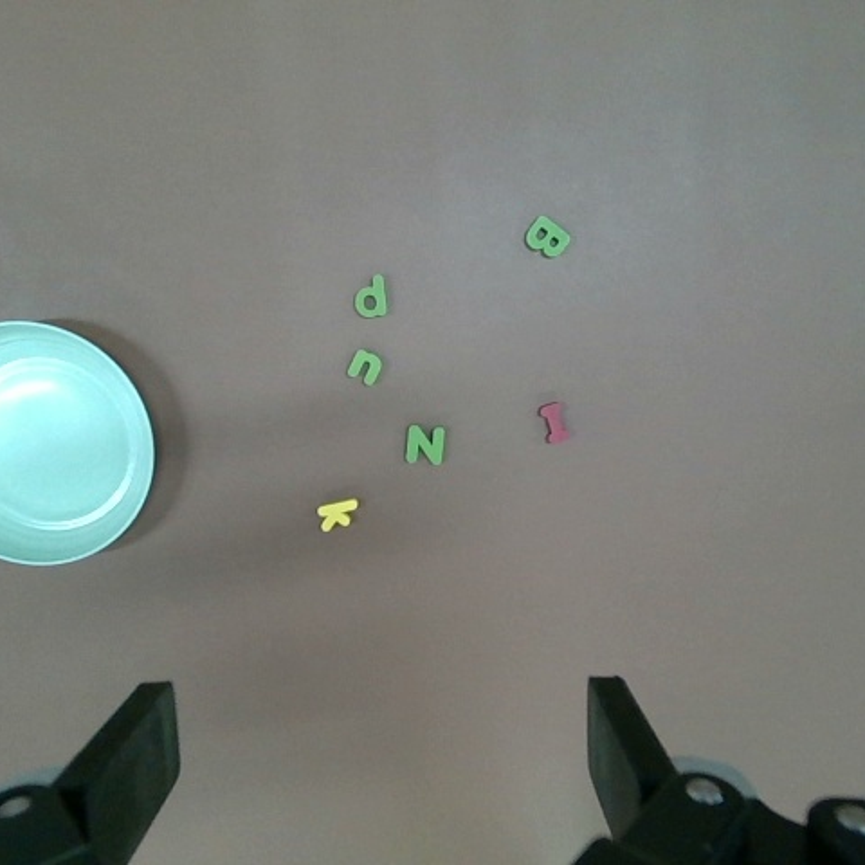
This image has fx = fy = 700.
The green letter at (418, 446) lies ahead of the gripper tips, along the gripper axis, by 0.42 m.
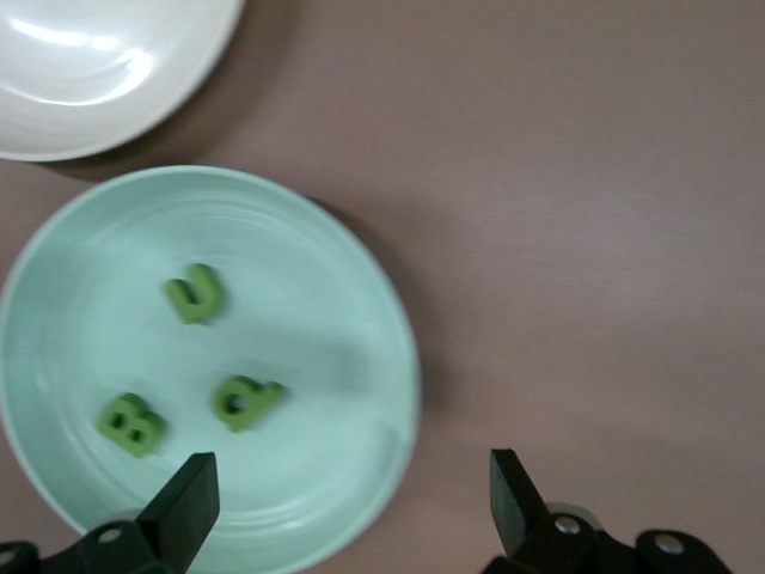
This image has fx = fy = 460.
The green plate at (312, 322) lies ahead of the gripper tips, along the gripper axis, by 0.06 m.
